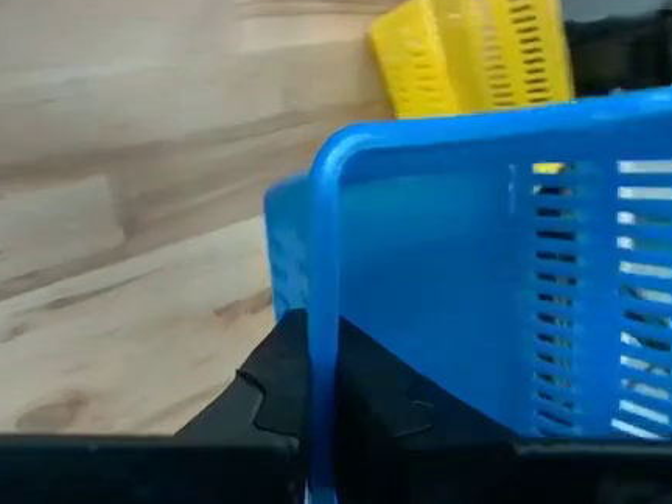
**I'd like the distance from the camera to the point at (406, 38). Measure in inches. Just the number.**
11.6

**At what distance from the camera does the point at (63, 427) appear in inches? Just the number.**
9.4

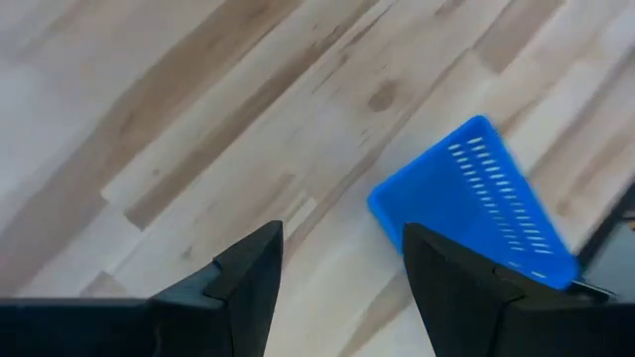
**I'd like the distance from the camera to the point at (277, 234). Measure in inches. Just the number.**
3.7

**At what distance from the camera does the point at (151, 183) appear in inches? Just the number.**
10.0

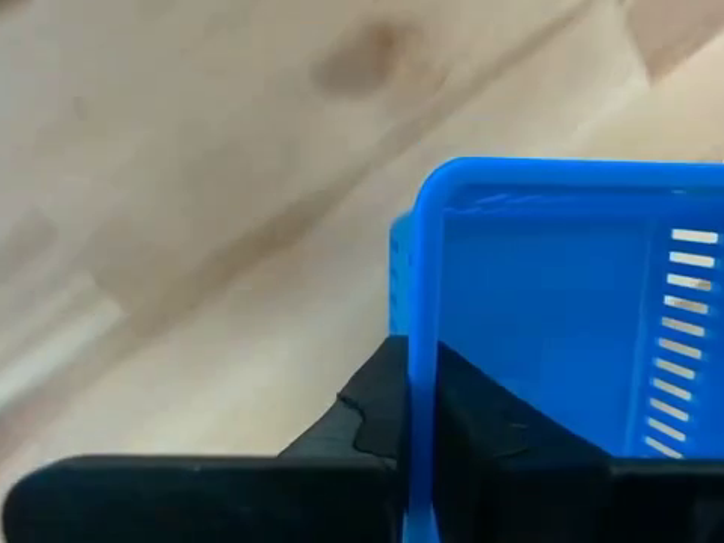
**I'd like the distance from the camera to the point at (187, 36). Measure in inches. Just the number.**
5.9

**At what distance from the camera does the point at (116, 239) appear in inches? Just the number.**
6.1

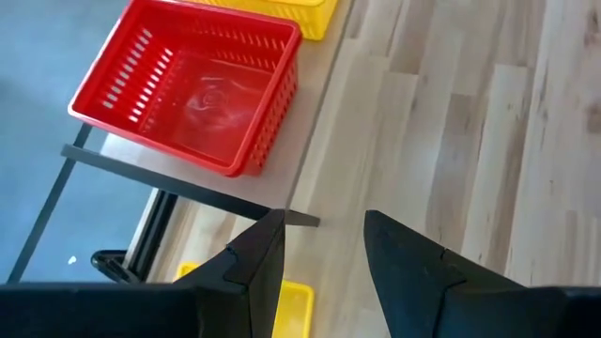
**I'd like the distance from the camera to the point at (554, 82). Measure in inches. Just the number.**
14.2

**At what distance from the camera does the point at (482, 34) appear in inches? Just the number.**
15.6

